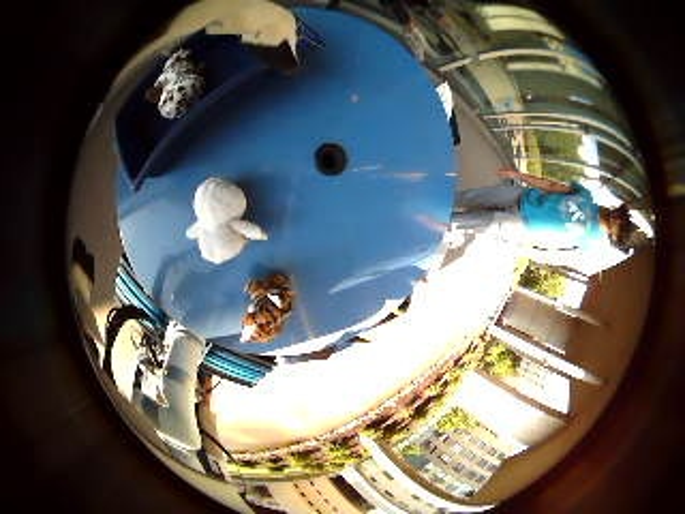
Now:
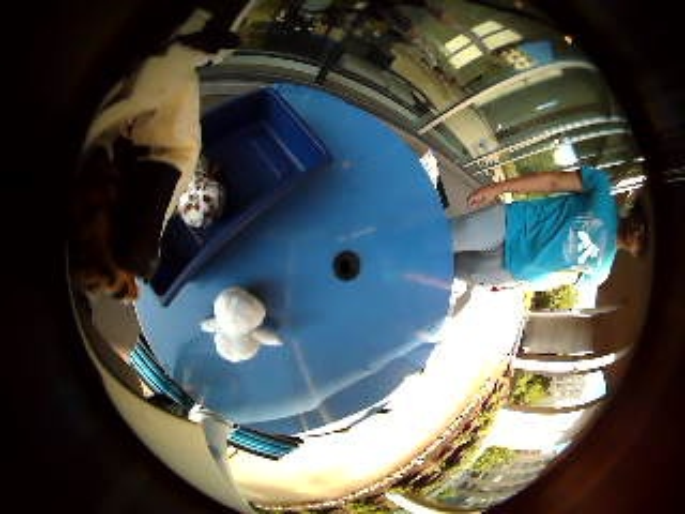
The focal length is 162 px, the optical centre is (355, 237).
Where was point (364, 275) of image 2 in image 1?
[351, 170]
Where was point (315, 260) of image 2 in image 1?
[296, 147]
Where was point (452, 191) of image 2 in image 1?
[467, 137]
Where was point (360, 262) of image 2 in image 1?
[346, 156]
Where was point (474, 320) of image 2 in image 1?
[463, 274]
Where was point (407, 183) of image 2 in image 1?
[414, 94]
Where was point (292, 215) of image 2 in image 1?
[275, 100]
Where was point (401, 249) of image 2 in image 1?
[397, 157]
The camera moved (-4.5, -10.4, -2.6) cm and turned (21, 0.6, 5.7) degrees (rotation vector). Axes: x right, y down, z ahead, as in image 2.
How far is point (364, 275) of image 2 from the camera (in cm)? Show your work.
Match in image 1: (351, 170)
Lens distortion: small
With the camera's turn undone = (351, 170) rotated by (-21, -0.6, -5.7) degrees = (346, 233)
Shift in y = 233 − 275 = -42 px
Pixels from centre = 233 − 237 = -4 px
Depth = (focal length × move down − pixels from centre × move ahead) / shift = (162 × (-10.4) − (-4) × (-2.6)) / (-42) = (-1684.8 − 10.4) / (-42) = -1695.2 / (-42) = 40.4 cm
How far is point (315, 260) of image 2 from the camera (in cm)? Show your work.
Match in image 1: (296, 147)
Lens distortion: too large to triangulate
Depth ≈ 35.0 cm
